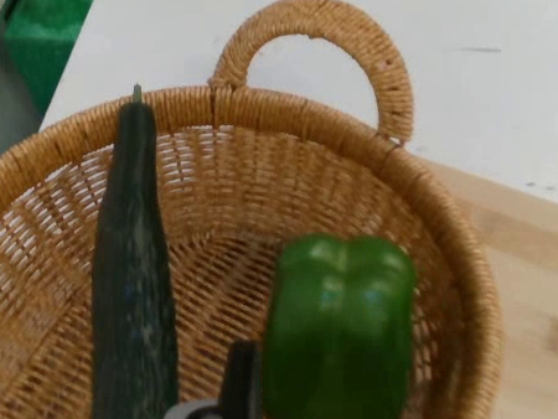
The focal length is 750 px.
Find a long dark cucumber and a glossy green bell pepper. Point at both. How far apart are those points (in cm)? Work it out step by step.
Long dark cucumber: pixel (135, 346), depth ≈ 30.0 cm
Glossy green bell pepper: pixel (339, 327), depth ≈ 30.1 cm
Difference in the image plane ≈ 8.2 cm
Depth difference = 30.1 − 30.0 = 0.1 cm
Straight-line distance = √(difference in the image plane² + depth difference²) = √(8.2² + 0.1²) = 8.2 cm
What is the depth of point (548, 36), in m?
0.517
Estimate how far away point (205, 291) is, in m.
0.400
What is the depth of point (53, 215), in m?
0.397
